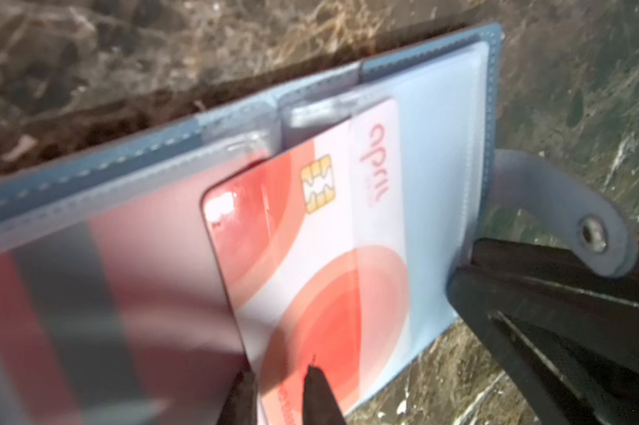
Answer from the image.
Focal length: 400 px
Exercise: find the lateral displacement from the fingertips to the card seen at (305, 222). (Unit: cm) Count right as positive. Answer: +0.8
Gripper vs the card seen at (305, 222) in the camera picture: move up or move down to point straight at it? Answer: up
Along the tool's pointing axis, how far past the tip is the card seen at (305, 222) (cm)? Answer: 1.4
